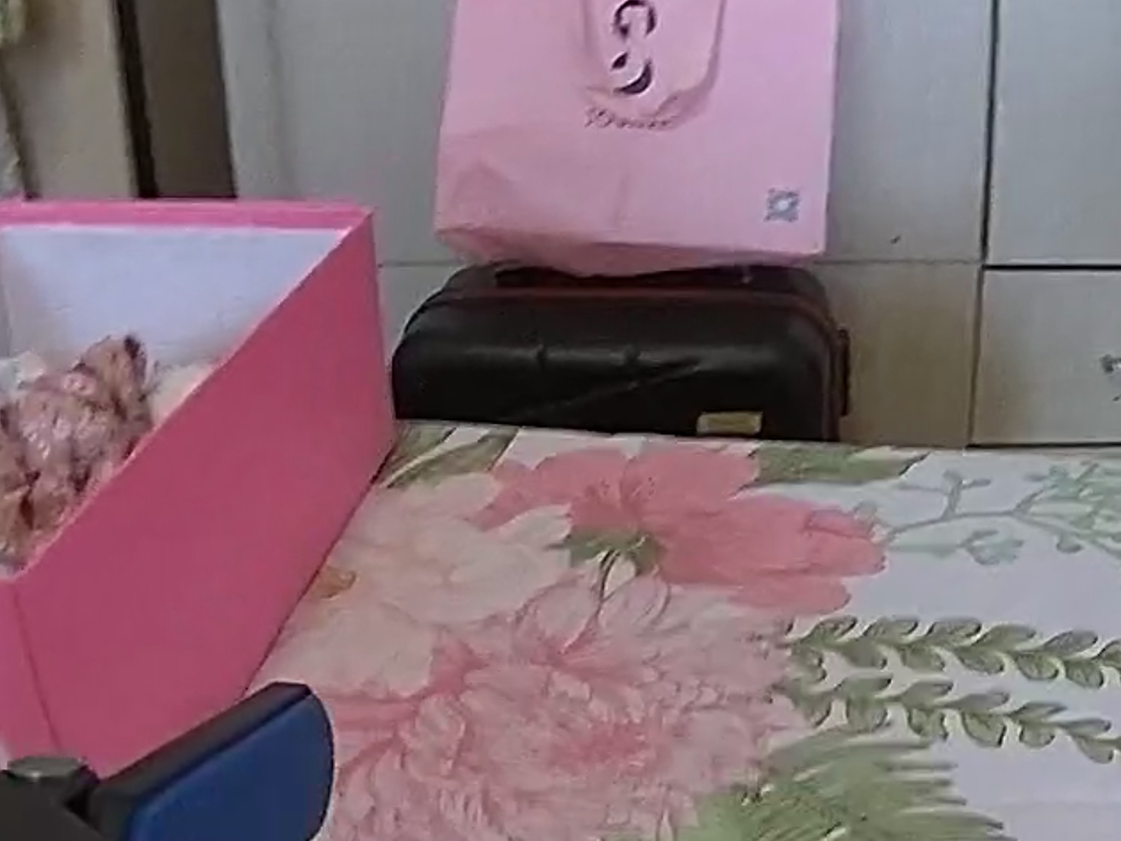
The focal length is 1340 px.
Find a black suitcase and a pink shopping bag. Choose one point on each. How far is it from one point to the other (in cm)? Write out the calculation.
Black suitcase: at (738, 348), depth ≈ 101.9 cm
Pink shopping bag: at (640, 98), depth ≈ 103.1 cm
Difference in the image plane ≈ 21.2 cm
Depth difference = 103.1 - 101.9 = 1.2 cm
Total distance = sqrt(difference in the image plane^2 + depth difference^2) = sqrt(21.2^2 + 1.2^2) = 21.2 cm
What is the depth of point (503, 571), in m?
0.49
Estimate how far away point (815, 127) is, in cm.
101.9
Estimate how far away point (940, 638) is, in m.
0.46
